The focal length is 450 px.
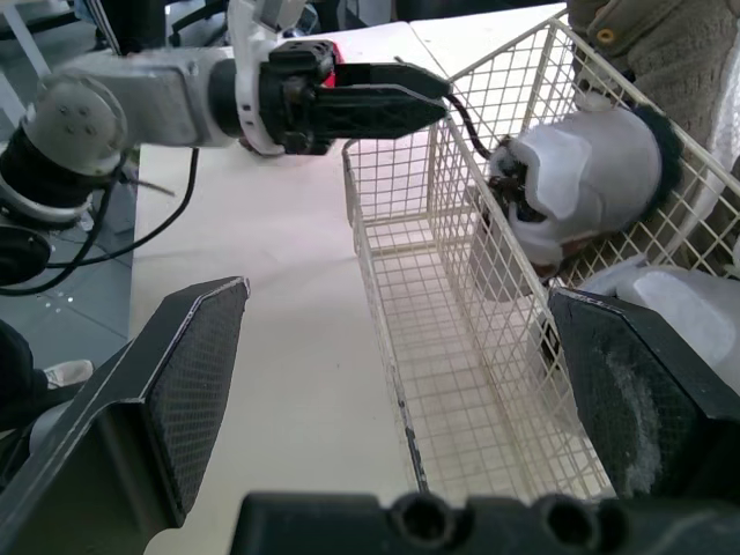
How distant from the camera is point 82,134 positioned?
260mm

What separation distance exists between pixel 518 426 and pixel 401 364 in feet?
0.289

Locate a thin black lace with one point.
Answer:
(471,126)

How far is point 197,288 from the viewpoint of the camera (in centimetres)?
8.5

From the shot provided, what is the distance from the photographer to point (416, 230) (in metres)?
0.409

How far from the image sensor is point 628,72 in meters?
0.227

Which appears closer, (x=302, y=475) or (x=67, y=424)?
(x=67, y=424)

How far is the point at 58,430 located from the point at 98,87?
25.3cm

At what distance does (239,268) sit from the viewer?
391 mm

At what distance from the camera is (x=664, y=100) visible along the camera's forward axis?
0.217m

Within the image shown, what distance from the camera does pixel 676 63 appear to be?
0.208 m

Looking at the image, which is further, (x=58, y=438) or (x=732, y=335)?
(x=732, y=335)

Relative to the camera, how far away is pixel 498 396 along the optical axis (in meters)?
0.310

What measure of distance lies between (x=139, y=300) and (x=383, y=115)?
0.266 metres

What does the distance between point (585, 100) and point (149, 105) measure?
0.245 meters

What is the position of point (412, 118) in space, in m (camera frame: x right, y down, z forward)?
(0.022, -0.083, 0.230)

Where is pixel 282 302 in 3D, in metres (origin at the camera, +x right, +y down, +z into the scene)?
(-0.070, 0.017, 0.367)

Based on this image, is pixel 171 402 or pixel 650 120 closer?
pixel 171 402
